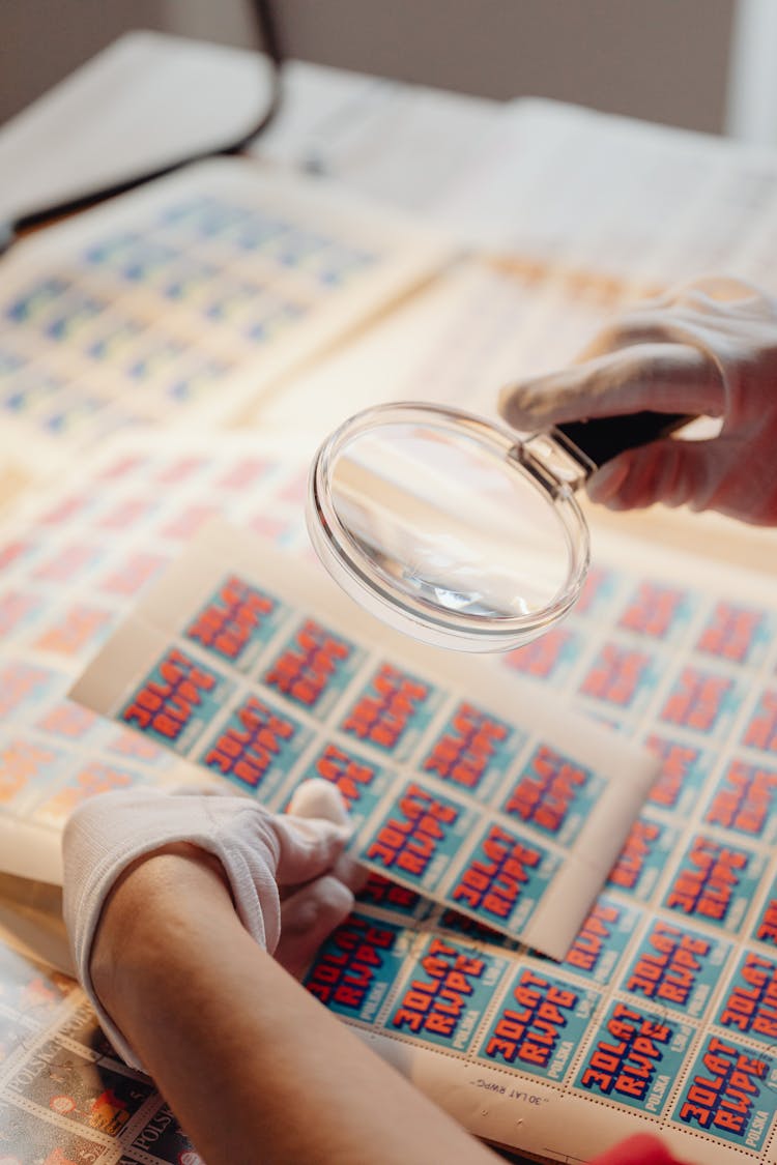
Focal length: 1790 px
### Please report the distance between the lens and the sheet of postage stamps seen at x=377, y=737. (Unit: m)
0.583 meters

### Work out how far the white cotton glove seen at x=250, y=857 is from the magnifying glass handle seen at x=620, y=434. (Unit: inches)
6.6 inches

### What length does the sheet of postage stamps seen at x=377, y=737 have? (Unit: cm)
17.3 centimeters

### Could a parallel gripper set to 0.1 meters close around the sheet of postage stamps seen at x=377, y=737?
yes

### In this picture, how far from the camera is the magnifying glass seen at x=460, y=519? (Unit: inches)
21.3 inches

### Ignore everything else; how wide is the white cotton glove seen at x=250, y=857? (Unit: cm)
8.1 centimeters

